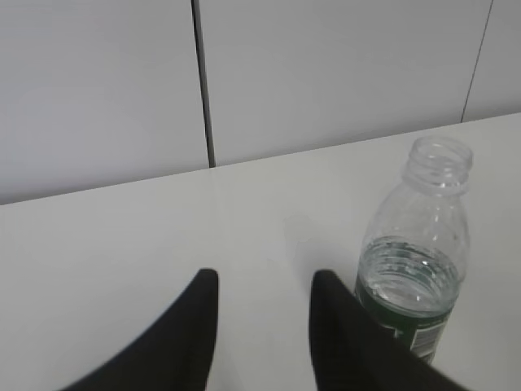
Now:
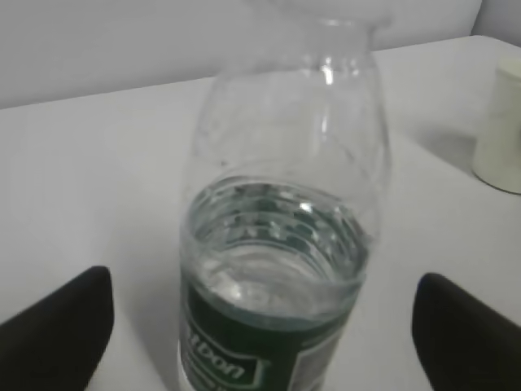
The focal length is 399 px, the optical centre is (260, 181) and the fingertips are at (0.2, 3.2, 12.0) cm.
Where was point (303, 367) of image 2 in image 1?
[419, 339]
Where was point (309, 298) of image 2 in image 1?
[425, 304]
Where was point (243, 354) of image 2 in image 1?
[388, 325]
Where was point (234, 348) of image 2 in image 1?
[384, 321]
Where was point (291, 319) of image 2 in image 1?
[414, 312]
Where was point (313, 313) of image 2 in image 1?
[427, 310]
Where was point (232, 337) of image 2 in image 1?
[383, 316]
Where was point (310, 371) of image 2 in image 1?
[424, 342]
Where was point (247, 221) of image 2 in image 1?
[392, 261]
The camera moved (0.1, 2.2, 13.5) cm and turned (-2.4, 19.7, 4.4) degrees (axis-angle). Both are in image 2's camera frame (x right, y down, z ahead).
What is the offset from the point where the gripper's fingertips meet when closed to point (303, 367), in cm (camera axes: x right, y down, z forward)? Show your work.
In image 1: (419, 339)
Lens distortion: small
Corrected for the turn = (419, 339) rotated by (2.4, -19.7, -4.4) degrees = (283, 303)
Disparity in y = 303 - 367 = -64 px
Pixels from centre = 303 - 181 = 122 px
Depth = (focal length * move down - pixels from centre * move ahead) / disparity = (399 * 2.2 - 122 * 13.5) / (-64) = (877.8 - 1647) / (-64) = -769.2 / (-64) = 12.0 cm
Right of the camera = (x - centre x) * depth / focal length = (303 - 260) * 12.0 / 399 = 1.3 cm
Down from the camera = (y - centre y) * depth / focal length = (367 - 181) * 12.0 / 399 = 5.6 cm
From the fingertips = (right, down, depth) - fingertips = (1.3, 5.6, 12.0) - (0.2, 3.2, 12.0) = (1.1, 2.4, 0.0) cm
Between the fingers? no
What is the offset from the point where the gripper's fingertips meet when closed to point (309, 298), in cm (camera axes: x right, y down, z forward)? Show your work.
In image 1: (425, 304)
Lens distortion: small
Corrected for the turn = (425, 304) rotated by (2.4, -19.7, -4.4) degrees = (286, 270)
Disparity in y = 270 - 298 = -28 px
Pixels from centre = 270 - 181 = 89 px
Depth = (focal length * move down - pixels from centre * move ahead) / disparity = (399 * 2.2 - 89 * 13.5) / (-28) = (877.8 - 1201.5) / (-28) = -323.7 / (-28) = 11.6 cm
Right of the camera = (x - centre x) * depth / focal length = (309 - 260) * 11.6 / 399 = 1.4 cm
Down from the camera = (y - centre y) * depth / focal length = (298 - 181) * 11.6 / 399 = 3.4 cm
From the fingertips = (right, down, depth) - fingertips = (1.4, 3.4, 11.6) - (0.2, 3.2, 12.0) = (1.2, 0.2, -0.4) cm
Between the fingers? yes
